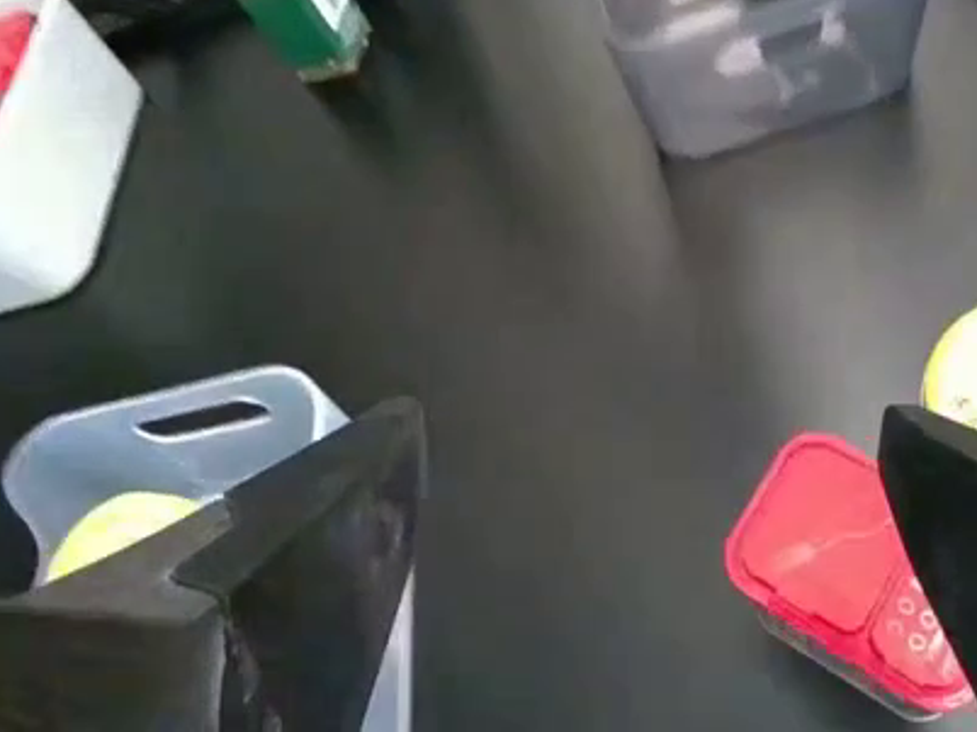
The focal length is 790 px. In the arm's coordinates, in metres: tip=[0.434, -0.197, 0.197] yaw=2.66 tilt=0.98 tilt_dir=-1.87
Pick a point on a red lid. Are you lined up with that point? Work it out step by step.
Red lid: pixel (812, 550)
Spot straight below the gripper: (762, 665)
Gap right in the image ≈ 0.020 m
Gap up in the image ≈ 0.013 m
Image right, in the arm's axes = (cos(yaw), sin(yaw)) = (cos(2.66), sin(2.66)) = (-0.886, 0.463)
Image up, in the arm's axes = (-sin(yaw), cos(yaw)) = (-0.463, -0.886)
Move = gap right × image right + gap up × image up = 0.020 × (-0.886, 0.463) + 0.013 × (-0.463, -0.886) = (-0.024, -0.002) m
Target = tip + move = (0.434, -0.197) + (-0.024, -0.002) = (0.410, -0.199) m
Distance to move = √((-0.024)² + (-0.002)²) = 0.024 m
Lined up (within 0.02 m)? 0.024 ≥ 0.02, so no
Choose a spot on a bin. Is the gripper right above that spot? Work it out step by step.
Bin: pixel (764, 40)
Spot straight below the gripper: (762, 665)
Gap right in the image ≈ 0.035 m
Gap up in the image ≈ 0.219 m
Image right, in the arm's axes = (cos(yaw), sin(yaw)) = (cos(2.66), sin(2.66)) = (-0.886, 0.463)
Image up, in the arm's axes = (-sin(yaw), cos(yaw)) = (-0.463, -0.886)
Move = gap right × image right + gap up × image up = 0.035 × (-0.886, 0.463) + 0.219 × (-0.463, -0.886) = (-0.132, -0.178) m
Target = tip + move = (0.434, -0.197) + (-0.132, -0.178) = (0.302, -0.375) m
Distance to move = √((-0.132)² + (-0.178)²) = 0.222 m
Lined up (within 0.02 m)? 0.222 ≥ 0.02, so no
